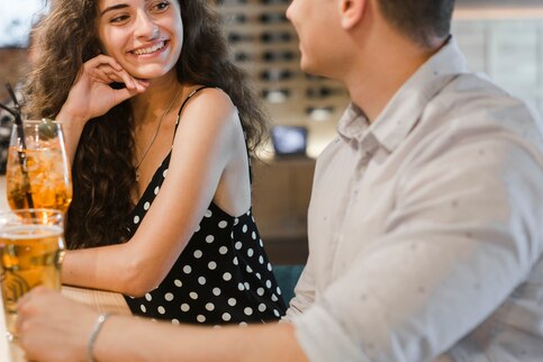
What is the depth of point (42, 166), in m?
1.47
